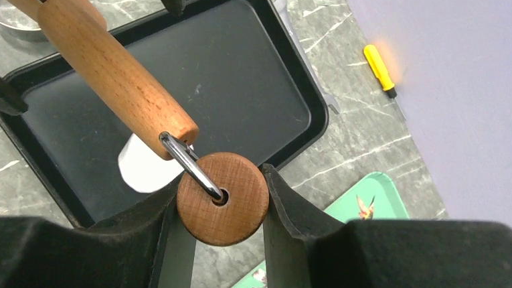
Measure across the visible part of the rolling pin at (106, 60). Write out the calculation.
Actual span ≈ 2.1 cm
Opposite edges: (85, 81), (122, 47)
Apparent span = √((122 - 85)² + (81 - 47)²) = 50 px
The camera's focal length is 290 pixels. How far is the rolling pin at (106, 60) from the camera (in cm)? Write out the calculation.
Distance = focal length × actual span / apparent span = 290 × 2.1 / 50 = 12.2 cm
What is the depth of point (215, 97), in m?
0.379
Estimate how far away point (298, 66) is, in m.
0.416
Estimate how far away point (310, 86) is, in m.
0.419
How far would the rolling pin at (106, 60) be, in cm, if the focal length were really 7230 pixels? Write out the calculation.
Distance = focal length × actual span / apparent span = 7230 × 2.1 / 50 = 303.7 cm
